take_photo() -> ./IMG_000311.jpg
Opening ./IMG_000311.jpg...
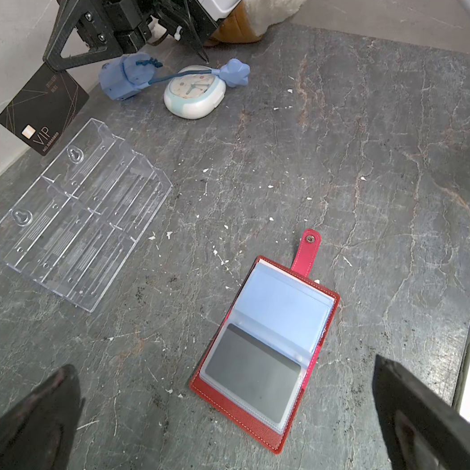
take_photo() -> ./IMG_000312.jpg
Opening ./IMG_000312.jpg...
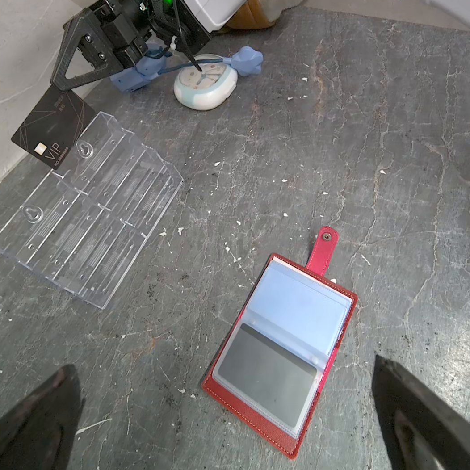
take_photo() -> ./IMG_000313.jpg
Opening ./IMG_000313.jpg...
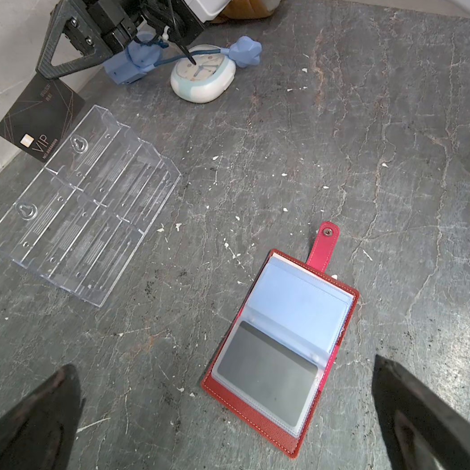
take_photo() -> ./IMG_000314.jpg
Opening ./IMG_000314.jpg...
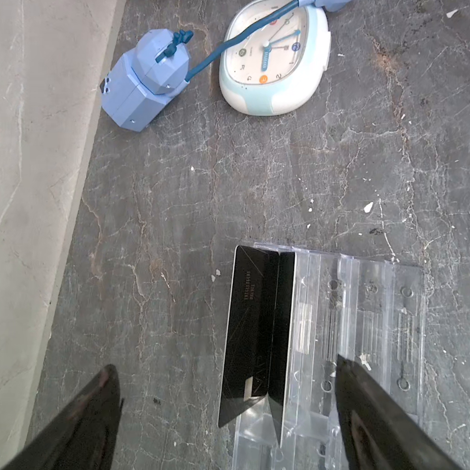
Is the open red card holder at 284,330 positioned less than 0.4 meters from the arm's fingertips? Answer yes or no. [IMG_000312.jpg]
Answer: yes
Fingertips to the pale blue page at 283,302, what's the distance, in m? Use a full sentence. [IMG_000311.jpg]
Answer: From the fingertips, the distance to the pale blue page at 283,302 comes to 0.255 meters.
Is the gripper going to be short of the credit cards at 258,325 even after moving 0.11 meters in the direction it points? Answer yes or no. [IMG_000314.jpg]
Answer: no
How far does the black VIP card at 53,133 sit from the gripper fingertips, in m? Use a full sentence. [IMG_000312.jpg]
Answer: The gap from the gripper tips to the black VIP card at 53,133 is around 0.354 meters.
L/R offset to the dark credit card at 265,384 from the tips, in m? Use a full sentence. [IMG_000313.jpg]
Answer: Compared with the fingertips, the dark credit card at 265,384 sits off to the side by 0.037 meters to the right.
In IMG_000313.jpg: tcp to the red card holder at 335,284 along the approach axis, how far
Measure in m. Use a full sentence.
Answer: Counting only the direction the gripper points, the red card holder at 335,284 is ahead of the jaw tips by 0.193 meters.
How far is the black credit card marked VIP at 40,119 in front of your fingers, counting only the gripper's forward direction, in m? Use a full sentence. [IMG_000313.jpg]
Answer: The gripper's remaining advance to be level with the black credit card marked VIP at 40,119 is 0.279 meters.
